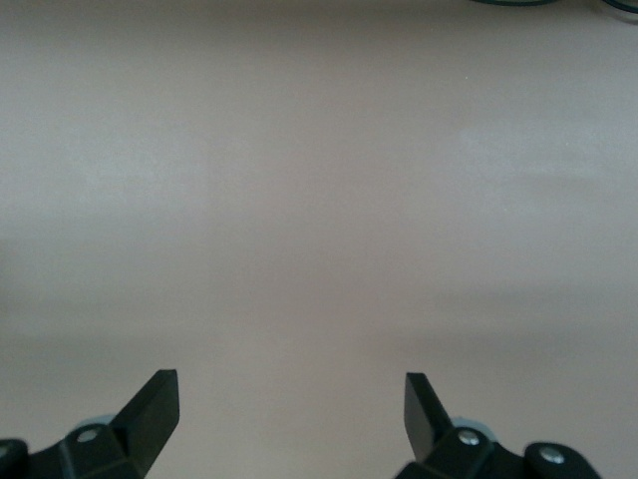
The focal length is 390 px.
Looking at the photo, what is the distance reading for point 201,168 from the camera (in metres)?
0.54

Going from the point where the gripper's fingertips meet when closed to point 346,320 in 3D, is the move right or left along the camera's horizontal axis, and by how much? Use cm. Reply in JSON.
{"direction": "right", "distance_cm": 4.7}

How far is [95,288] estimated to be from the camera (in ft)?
1.82

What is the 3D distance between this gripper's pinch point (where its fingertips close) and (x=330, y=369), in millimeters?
421

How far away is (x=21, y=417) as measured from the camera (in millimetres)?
568

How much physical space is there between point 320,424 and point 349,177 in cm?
36.5

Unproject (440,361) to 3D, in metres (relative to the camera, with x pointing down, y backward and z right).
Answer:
(0.177, -0.563, 0.174)

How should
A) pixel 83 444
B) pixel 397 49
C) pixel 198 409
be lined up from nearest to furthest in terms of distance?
pixel 83 444, pixel 397 49, pixel 198 409

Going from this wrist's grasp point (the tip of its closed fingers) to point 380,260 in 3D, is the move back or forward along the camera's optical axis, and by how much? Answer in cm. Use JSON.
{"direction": "forward", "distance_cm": 39.0}

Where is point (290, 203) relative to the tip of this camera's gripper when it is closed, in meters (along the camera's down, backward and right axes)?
(-0.113, -0.384, -0.033)

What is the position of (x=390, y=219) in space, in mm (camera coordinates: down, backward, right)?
(-31, -549, 98)

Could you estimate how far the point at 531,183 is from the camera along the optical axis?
545mm

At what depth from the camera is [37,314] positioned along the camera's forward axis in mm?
559

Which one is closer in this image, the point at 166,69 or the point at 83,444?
the point at 83,444

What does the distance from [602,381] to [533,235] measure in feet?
0.80

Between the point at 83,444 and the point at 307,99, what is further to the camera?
the point at 307,99

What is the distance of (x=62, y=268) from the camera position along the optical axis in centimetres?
55.4

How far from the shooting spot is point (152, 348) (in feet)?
1.84

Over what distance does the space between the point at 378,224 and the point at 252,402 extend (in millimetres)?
320

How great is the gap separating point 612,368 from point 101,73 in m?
0.85

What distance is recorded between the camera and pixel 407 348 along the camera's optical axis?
0.56 meters

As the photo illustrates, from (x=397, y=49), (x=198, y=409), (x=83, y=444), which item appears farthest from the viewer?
(x=198, y=409)

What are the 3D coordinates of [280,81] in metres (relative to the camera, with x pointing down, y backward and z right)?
(-0.222, -0.536, -0.057)

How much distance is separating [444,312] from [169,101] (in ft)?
1.61

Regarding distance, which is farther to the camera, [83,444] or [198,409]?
[198,409]

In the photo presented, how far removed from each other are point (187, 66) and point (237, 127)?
0.356 feet

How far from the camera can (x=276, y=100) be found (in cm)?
53.8
